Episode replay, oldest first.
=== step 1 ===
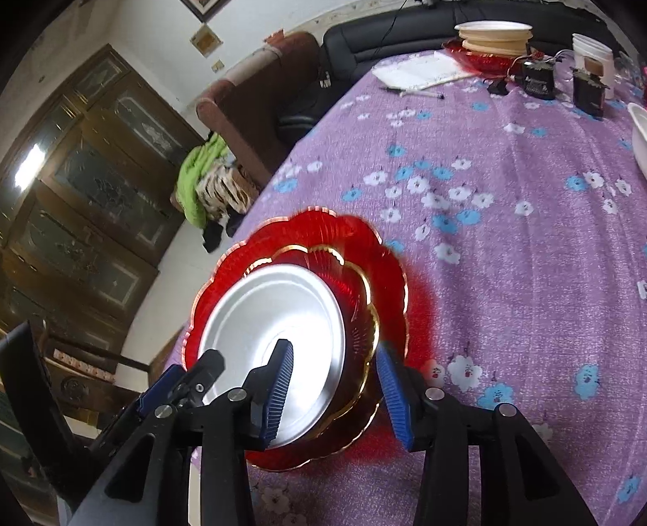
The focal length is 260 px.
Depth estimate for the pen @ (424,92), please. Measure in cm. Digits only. 32.8
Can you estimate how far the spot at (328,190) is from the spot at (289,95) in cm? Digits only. 132.0
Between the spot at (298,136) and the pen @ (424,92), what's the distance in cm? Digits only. 103.4
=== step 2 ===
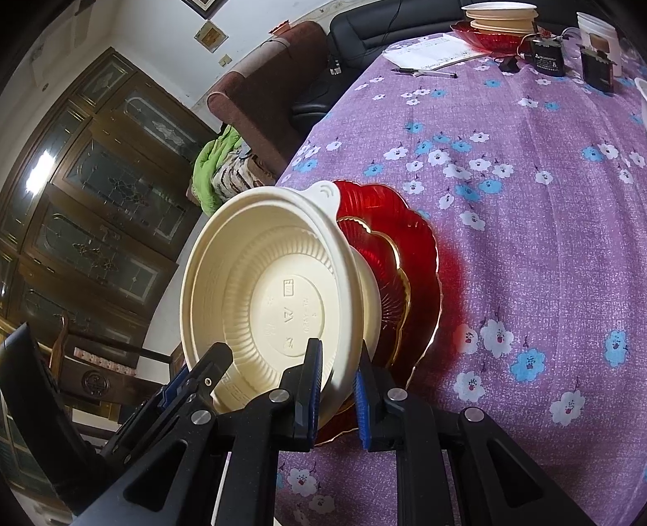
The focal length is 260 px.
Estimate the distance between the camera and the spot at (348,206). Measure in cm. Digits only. 20.1
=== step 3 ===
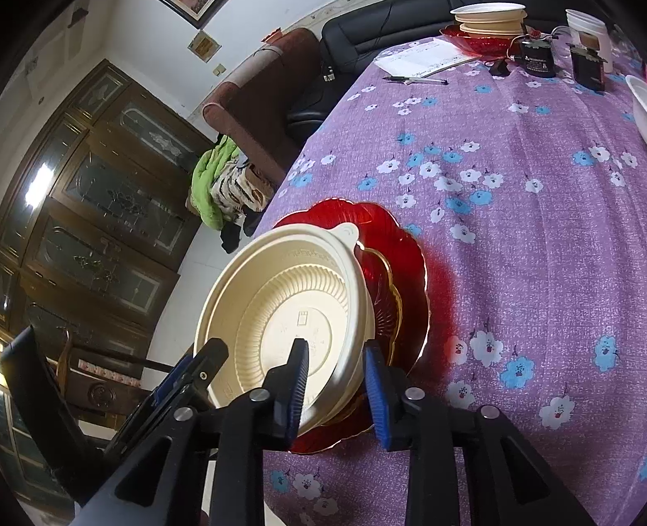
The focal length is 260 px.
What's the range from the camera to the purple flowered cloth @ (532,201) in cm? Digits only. 15.6
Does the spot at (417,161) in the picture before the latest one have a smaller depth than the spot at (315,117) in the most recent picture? yes
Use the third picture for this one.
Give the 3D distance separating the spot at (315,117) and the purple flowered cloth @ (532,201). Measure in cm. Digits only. 121.2
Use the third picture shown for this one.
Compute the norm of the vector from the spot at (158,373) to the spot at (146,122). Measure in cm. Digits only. 285.5
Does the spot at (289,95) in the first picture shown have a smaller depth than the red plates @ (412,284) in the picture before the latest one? no
